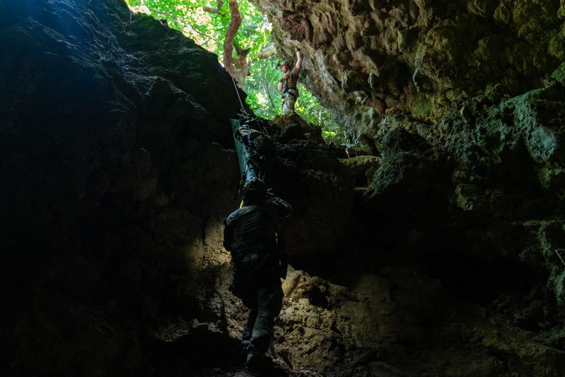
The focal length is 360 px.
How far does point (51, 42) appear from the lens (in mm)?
4531

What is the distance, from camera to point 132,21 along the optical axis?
686 centimetres

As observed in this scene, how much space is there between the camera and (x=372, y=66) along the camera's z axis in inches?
301

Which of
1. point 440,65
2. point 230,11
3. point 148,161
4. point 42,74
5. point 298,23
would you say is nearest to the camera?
point 42,74

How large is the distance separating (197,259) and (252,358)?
2172 mm

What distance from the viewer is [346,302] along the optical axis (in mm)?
5371

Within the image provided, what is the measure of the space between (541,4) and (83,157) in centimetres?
703

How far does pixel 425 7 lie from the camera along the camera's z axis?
248 inches

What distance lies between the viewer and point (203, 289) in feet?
17.0

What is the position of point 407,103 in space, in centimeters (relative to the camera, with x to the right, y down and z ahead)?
(264, -179, 761)

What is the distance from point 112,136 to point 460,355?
5142 millimetres

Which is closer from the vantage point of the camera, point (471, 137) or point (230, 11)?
point (471, 137)

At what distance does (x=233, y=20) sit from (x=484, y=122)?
7.36 m

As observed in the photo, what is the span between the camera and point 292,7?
27.4ft

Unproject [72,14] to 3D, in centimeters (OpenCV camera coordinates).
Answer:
(-305, -252, 524)

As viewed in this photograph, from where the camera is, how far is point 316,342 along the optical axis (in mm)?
4809

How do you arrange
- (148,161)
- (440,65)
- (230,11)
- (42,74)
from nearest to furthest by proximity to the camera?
(42,74)
(148,161)
(440,65)
(230,11)

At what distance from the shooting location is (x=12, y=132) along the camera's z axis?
4.11 metres

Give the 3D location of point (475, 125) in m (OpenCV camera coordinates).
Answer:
(3.18, -1.04, 5.95)

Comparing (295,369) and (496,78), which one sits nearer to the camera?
(295,369)

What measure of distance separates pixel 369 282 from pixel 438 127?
3153 mm

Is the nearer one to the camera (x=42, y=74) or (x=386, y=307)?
(x=42, y=74)

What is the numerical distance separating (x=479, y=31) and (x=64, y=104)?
6.43 meters
